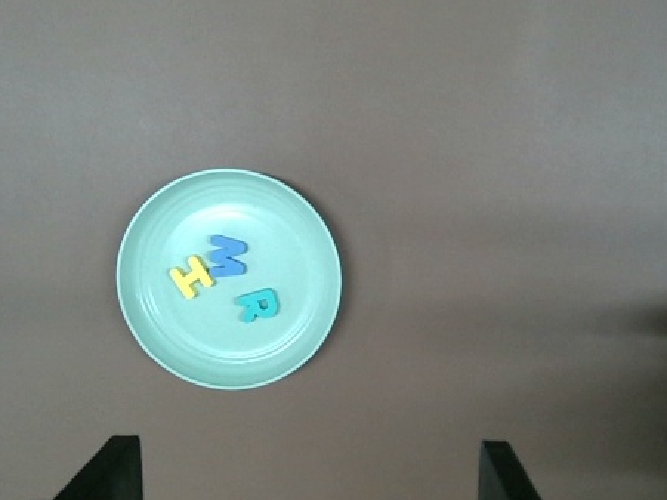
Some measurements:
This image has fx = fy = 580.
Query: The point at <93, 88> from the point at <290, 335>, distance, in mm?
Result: It's about 283 millimetres.
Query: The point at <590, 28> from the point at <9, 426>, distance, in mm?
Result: It's about 658 millimetres.
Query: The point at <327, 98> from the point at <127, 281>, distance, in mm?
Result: It's about 243 millimetres.
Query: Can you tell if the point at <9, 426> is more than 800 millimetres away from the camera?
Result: no
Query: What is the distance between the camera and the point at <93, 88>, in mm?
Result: I'd say 514 millimetres.
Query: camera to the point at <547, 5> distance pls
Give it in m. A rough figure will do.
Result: Its depth is about 0.50 metres.
